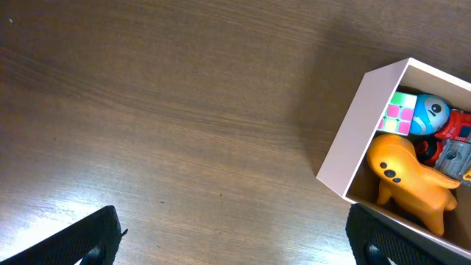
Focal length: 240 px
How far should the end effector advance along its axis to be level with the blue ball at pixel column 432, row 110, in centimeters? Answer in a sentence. The gripper's remaining advance to be level with the blue ball at pixel column 432, row 110 is 24cm.
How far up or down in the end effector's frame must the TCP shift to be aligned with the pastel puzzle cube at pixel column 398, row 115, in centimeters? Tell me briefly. Move 5cm down.
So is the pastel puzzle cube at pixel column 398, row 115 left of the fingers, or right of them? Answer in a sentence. To center on the pastel puzzle cube at pixel column 398, row 115, the arm must translate right.
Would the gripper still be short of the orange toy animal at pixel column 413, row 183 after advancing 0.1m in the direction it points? Yes.
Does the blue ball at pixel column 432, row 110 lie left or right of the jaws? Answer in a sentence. From the hand's current position, the blue ball at pixel column 432, row 110 is to the right.
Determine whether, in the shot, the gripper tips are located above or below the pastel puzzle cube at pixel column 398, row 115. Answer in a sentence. The gripper tips appear below the pastel puzzle cube at pixel column 398, row 115 in the shot.
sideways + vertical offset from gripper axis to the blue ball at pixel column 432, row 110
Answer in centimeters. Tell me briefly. Shift 27cm to the right and 4cm down.
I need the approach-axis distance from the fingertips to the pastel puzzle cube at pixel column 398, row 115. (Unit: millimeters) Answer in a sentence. Depth-wise, along the approach, the pastel puzzle cube at pixel column 398, row 115 lies in front of the fingers by 236mm.
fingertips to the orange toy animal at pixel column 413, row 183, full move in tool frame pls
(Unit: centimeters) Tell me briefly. Go 24cm to the right, 13cm down and 19cm forward.
